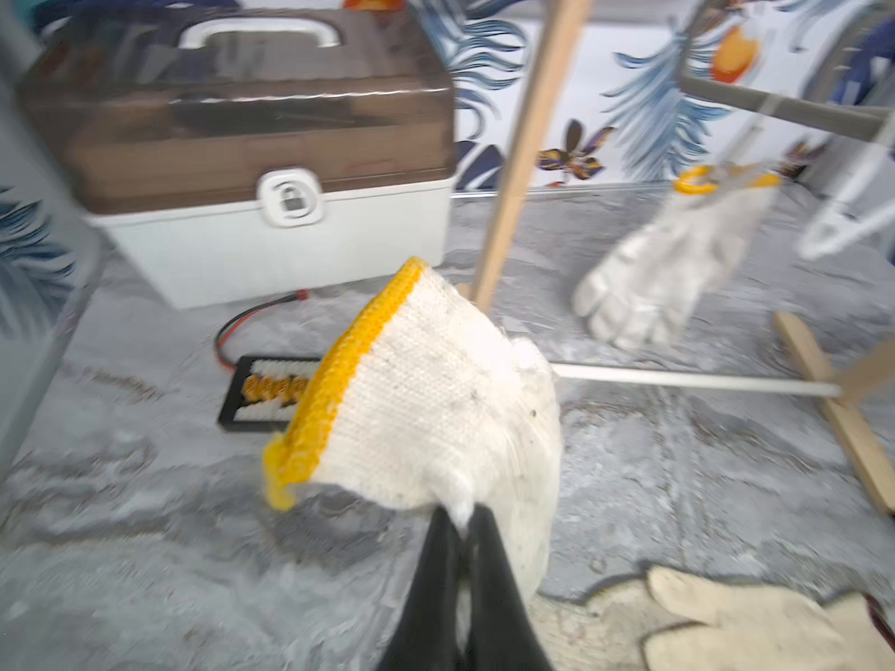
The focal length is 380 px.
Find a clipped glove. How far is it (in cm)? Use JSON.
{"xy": [640, 292], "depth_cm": 40.3}
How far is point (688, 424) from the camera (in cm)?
39.4
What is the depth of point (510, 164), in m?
0.215
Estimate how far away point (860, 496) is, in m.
0.368
